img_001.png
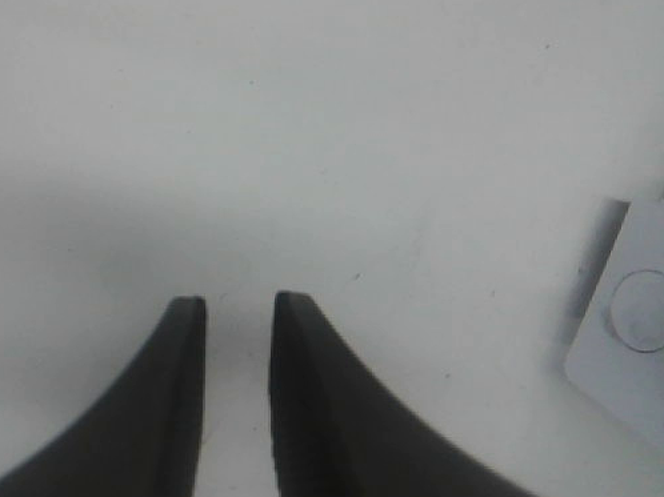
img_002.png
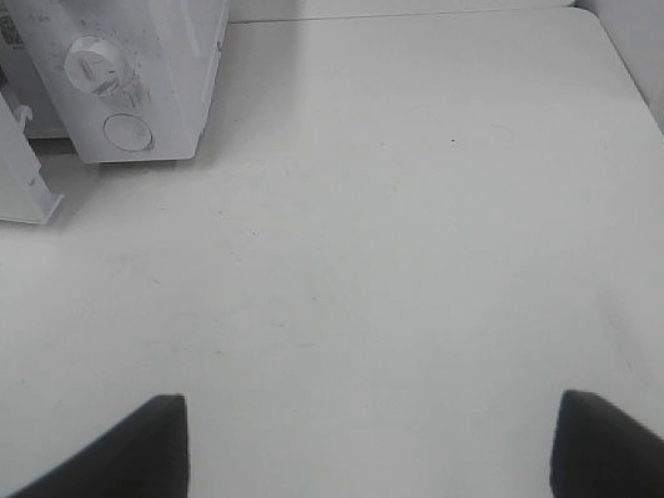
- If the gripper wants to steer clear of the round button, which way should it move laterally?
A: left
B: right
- B
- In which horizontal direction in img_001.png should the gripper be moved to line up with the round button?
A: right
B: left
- A
